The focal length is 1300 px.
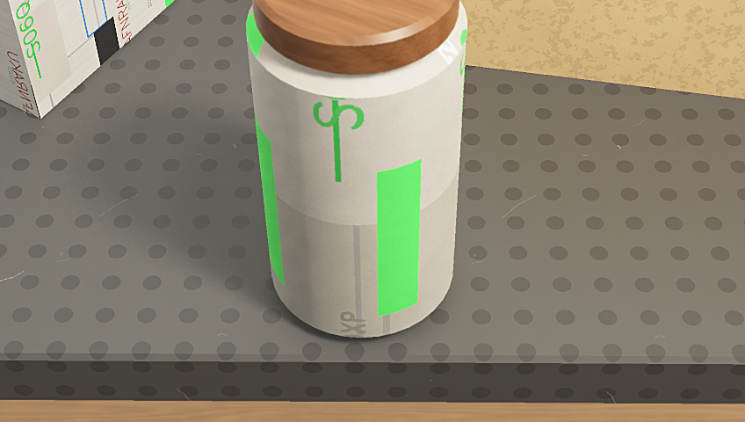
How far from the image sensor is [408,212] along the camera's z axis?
1.412 feet

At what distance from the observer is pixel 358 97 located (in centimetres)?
38.7

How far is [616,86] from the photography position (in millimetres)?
574

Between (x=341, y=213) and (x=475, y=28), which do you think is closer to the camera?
(x=341, y=213)

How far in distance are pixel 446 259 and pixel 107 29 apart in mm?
205

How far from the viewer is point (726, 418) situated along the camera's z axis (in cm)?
127.0

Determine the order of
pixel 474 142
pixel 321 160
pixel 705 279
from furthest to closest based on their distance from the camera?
pixel 474 142 → pixel 705 279 → pixel 321 160

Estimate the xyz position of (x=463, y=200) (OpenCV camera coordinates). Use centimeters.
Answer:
(3.7, -0.4, 52.9)

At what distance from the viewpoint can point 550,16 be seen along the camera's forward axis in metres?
0.555

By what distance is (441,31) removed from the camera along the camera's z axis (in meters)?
0.388

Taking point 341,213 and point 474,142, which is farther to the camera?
point 474,142

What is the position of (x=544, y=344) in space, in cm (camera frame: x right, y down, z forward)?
(6.4, 4.9, 48.0)

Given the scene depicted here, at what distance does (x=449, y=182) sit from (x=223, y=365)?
113 mm

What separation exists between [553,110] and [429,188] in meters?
0.152

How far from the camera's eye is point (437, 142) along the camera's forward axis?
0.416 m

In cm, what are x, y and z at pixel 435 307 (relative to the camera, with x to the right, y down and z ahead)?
(2.3, 3.6, 48.3)

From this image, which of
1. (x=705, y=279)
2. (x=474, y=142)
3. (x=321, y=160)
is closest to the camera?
(x=321, y=160)

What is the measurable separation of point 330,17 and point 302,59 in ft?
0.049

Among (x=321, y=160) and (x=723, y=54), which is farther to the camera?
(x=723, y=54)

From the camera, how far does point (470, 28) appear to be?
1.864 feet

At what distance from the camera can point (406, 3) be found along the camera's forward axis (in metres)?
0.385

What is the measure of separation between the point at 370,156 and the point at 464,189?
13.3 centimetres

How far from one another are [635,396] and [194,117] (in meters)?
0.220
